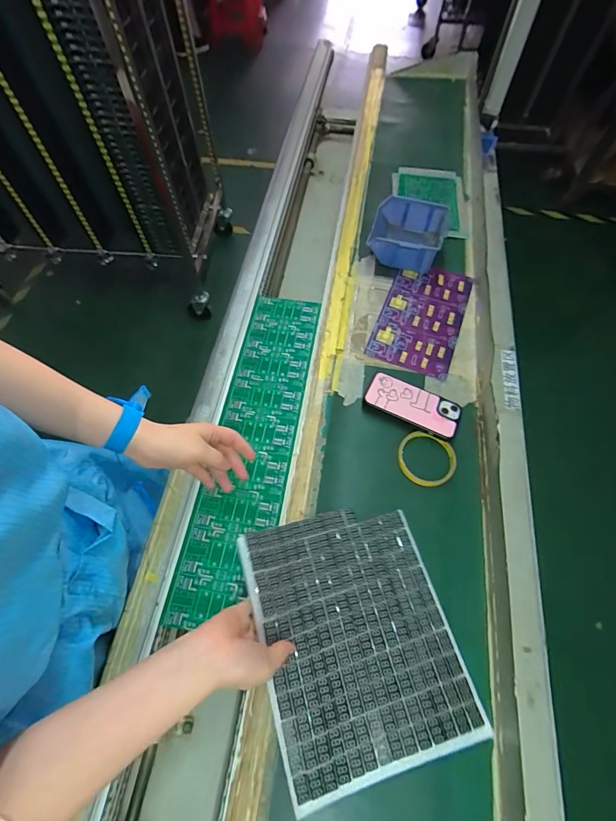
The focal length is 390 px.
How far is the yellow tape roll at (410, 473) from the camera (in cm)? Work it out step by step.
Opposite edges: (397, 460), (457, 460)
Physical size across the view ≈ 8.9 cm
Size in the image = 457 - 397 = 60 px
Distance from the camera = focal length × physical size / size in the image = 390 × 8.9 / 60 = 57.9 cm
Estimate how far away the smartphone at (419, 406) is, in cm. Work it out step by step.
Opposite edges: (370, 385), (458, 425)
Physical size across the view ≈ 15.0 cm
Size in the image = √((458 - 370)² + (425 - 385)²) = 97 px
Distance from the camera = focal length × physical size / size in the image = 390 × 15.0 / 97 = 60.3 cm
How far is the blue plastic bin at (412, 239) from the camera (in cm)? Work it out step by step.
Opposite edges: (418, 199), (394, 269)
Physical size across the view ≈ 14.3 cm
Size in the image = √((418 - 394)² + (269 - 199)²) = 74 px
Distance from the camera = focal length × physical size / size in the image = 390 × 14.3 / 74 = 75.4 cm
